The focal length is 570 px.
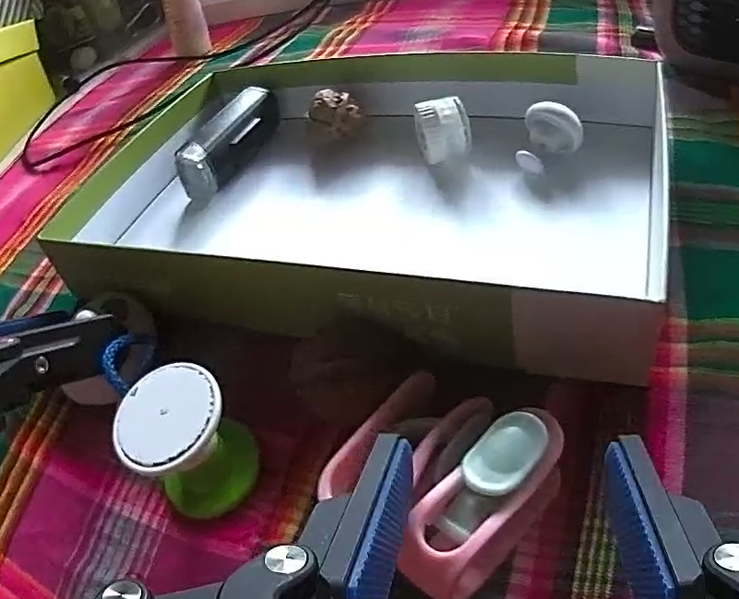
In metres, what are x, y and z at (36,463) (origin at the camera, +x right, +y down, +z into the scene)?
(-0.130, 0.059, 0.183)

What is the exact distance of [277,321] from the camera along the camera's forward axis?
0.18 m

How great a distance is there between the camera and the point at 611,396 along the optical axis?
144mm

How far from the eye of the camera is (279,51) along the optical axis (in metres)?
0.41

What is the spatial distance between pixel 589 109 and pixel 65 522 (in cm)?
26.7

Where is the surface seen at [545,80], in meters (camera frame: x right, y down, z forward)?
(0.075, -0.099, 0.232)

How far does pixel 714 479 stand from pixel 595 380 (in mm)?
44

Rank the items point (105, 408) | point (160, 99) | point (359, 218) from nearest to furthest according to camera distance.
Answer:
point (105, 408) < point (359, 218) < point (160, 99)

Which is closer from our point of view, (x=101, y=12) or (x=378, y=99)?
(x=378, y=99)

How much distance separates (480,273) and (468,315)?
4.6 centimetres

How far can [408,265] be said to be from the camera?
0.20 meters

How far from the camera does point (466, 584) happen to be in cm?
11.2

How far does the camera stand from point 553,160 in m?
0.22

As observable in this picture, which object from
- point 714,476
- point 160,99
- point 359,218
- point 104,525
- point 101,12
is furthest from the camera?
point 101,12

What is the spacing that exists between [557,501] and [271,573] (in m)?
0.08

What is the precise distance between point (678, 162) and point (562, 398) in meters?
0.13

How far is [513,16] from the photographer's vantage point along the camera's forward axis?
36.6cm

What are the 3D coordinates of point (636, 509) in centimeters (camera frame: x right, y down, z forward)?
(4.4, 3.6, 8.3)

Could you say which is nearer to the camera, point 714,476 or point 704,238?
point 714,476

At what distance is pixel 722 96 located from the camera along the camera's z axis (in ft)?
0.78

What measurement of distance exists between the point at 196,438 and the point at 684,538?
0.11 metres

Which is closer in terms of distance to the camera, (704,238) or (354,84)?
(704,238)

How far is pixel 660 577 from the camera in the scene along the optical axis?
0.220ft
